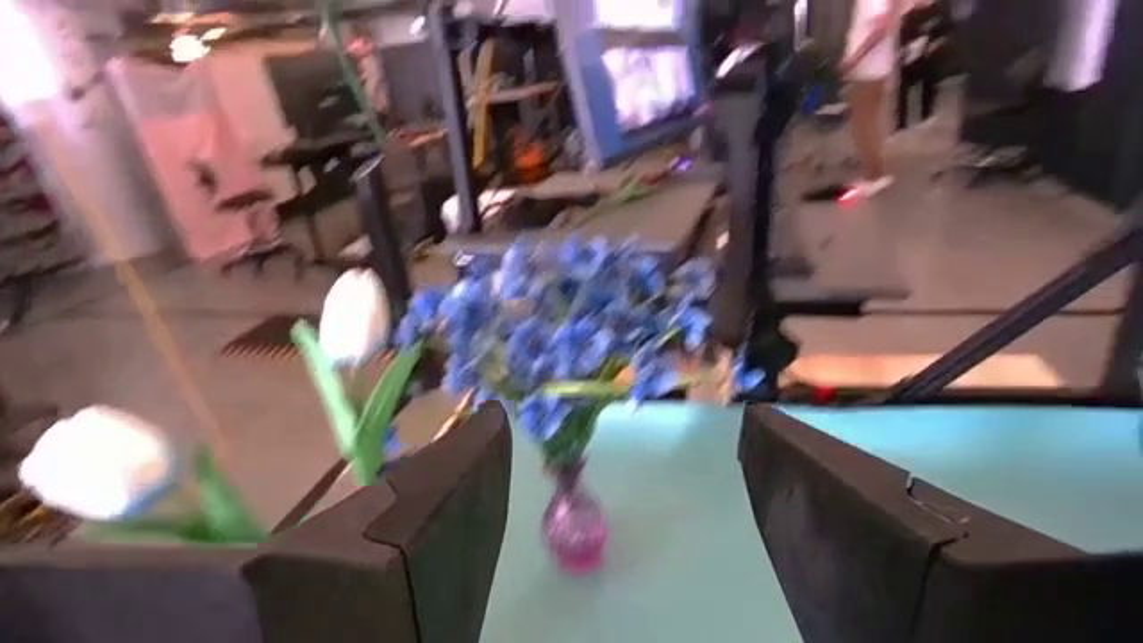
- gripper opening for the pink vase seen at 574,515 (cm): 5.4
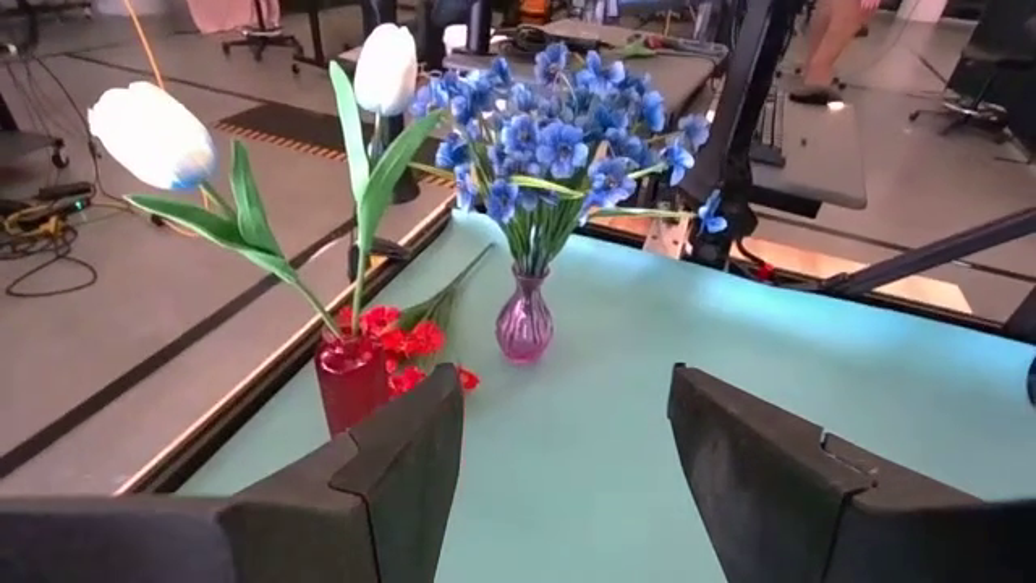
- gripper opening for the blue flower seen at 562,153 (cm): 3.6
